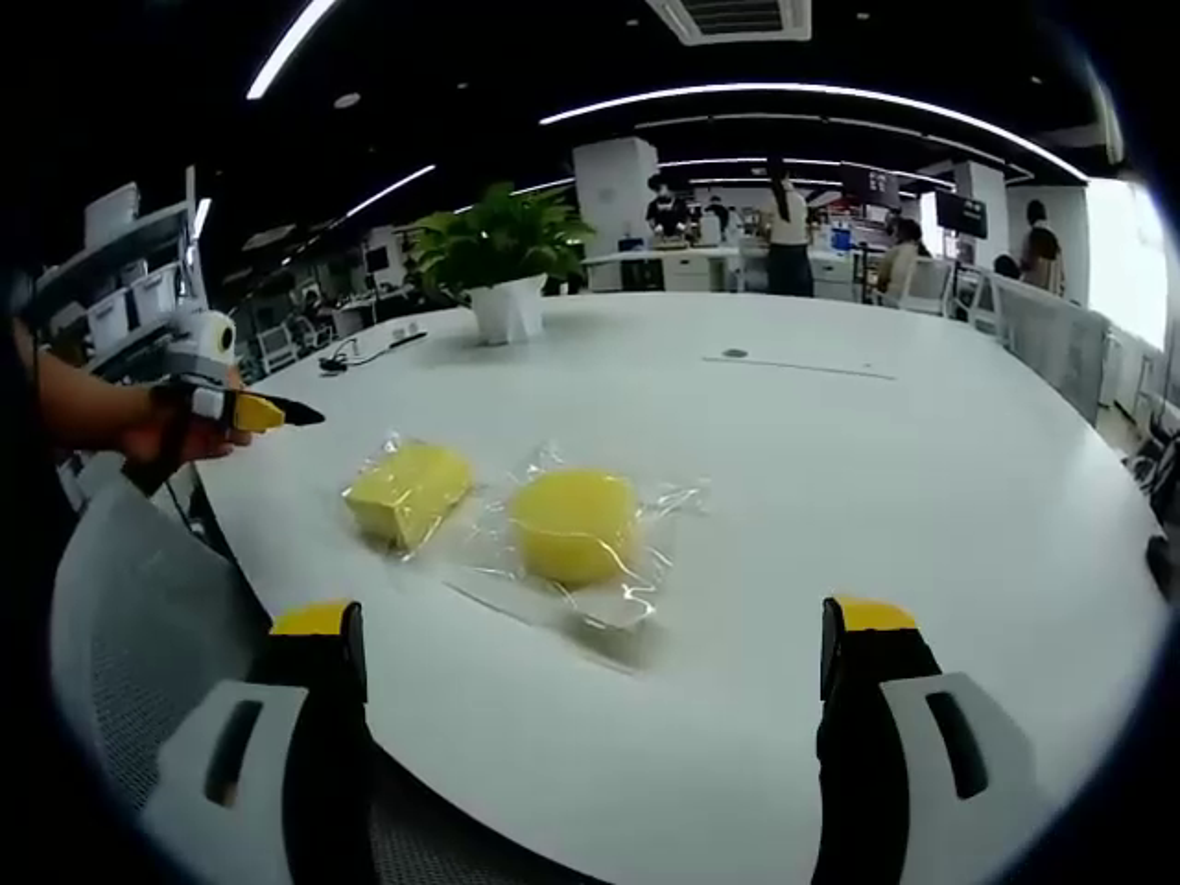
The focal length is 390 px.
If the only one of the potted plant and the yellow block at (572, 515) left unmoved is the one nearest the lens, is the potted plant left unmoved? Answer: No.
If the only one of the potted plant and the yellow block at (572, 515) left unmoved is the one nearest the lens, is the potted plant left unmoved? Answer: No.
